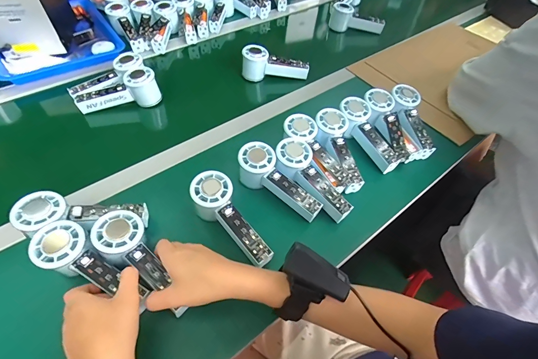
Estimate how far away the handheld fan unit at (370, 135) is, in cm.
53.6
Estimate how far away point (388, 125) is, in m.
0.526
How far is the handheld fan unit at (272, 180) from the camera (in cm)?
46.2
